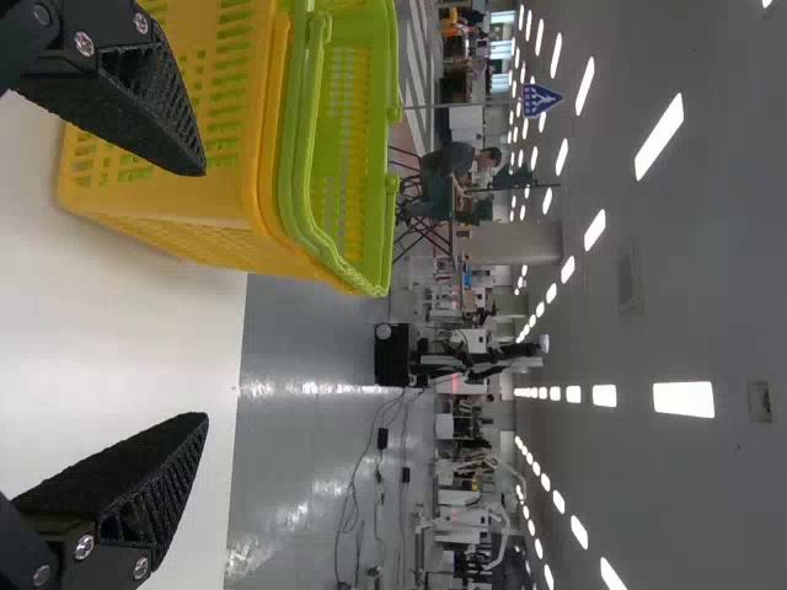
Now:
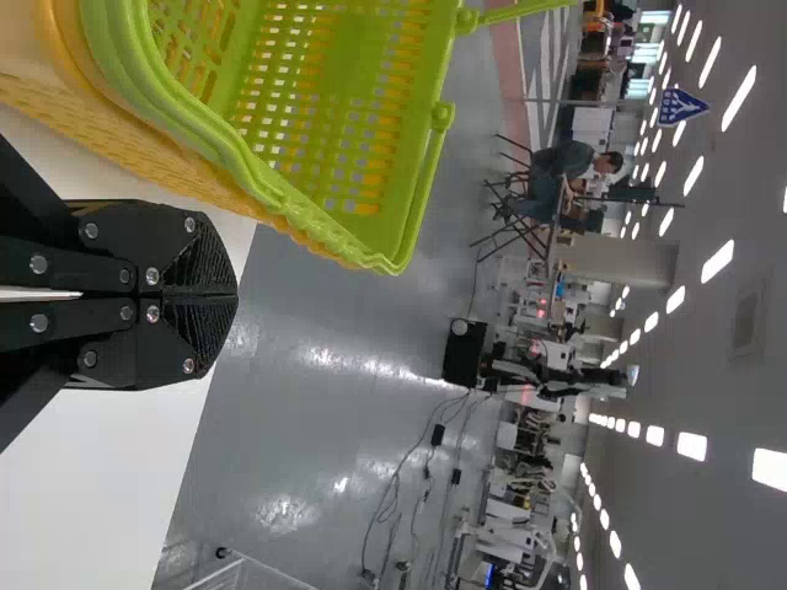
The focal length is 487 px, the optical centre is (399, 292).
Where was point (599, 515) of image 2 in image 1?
[540, 480]
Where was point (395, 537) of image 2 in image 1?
[362, 545]
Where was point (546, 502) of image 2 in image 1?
[492, 480]
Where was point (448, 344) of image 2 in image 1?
[376, 350]
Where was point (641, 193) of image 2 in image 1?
[521, 178]
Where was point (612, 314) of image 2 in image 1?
[517, 292]
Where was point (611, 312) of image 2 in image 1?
[516, 291]
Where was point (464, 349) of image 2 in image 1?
[391, 352]
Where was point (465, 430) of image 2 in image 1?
[406, 429]
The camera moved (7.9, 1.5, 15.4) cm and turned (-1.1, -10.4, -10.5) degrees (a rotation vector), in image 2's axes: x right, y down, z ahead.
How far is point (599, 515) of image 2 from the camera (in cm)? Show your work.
Same point in image 1: (540, 480)
Lens distortion: small
With the camera's turn undone = (540, 480) rotated by (1.1, 10.4, 10.5) degrees = (601, 513)
Parallax in x = 601 - 599 = 2 px, too small to triangulate
Depth by eye ≈ 812.5 cm
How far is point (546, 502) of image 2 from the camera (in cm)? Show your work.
Same point in image 1: (492, 480)
Lens distortion: small
With the camera's turn undone = (492, 480) rotated by (1.1, 10.4, 10.5) degrees = (549, 500)
Parallax in x = 549 - 546 = 3 px, too small to triangulate
Depth by eye ≈ 862.6 cm
